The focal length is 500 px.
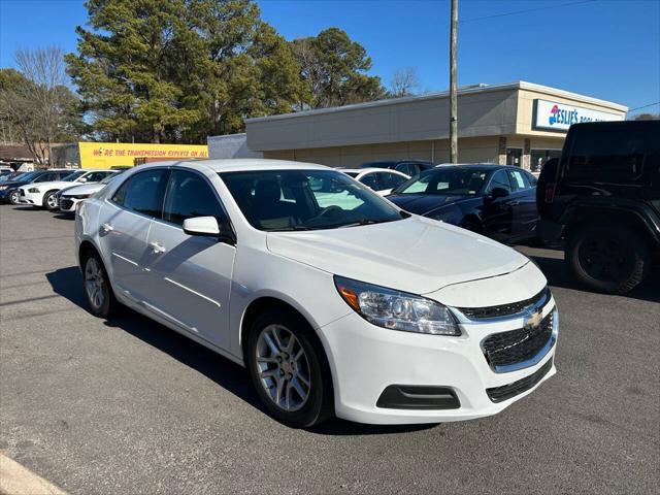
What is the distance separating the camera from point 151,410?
3.32 metres

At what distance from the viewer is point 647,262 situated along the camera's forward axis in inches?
224

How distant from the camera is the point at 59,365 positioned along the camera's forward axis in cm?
408

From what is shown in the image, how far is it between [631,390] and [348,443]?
219cm

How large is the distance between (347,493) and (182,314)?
191cm

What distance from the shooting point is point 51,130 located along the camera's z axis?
4912cm

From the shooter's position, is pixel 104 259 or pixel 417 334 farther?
pixel 104 259

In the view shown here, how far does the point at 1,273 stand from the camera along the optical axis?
7543 mm

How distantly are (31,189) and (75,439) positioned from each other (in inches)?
703

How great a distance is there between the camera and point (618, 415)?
3287 millimetres

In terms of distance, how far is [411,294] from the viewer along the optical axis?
2633mm

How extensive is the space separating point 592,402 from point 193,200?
3.22 metres

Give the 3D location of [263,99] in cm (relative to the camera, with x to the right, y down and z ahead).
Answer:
(-623, -1387, 4725)

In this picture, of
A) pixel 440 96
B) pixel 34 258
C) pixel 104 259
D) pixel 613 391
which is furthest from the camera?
pixel 440 96

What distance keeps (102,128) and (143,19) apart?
10027 mm

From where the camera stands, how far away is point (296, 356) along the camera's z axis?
294cm

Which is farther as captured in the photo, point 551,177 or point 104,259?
point 551,177

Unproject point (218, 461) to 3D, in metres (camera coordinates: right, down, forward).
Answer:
(-0.61, 1.17, 2.77)

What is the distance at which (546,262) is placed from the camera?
7953mm

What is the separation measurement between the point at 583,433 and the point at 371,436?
4.25ft

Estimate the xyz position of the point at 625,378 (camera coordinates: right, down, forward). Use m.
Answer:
(2.24, 1.00, 3.82)

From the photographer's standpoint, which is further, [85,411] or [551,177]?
[551,177]

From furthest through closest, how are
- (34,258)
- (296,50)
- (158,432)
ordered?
(296,50) → (34,258) → (158,432)
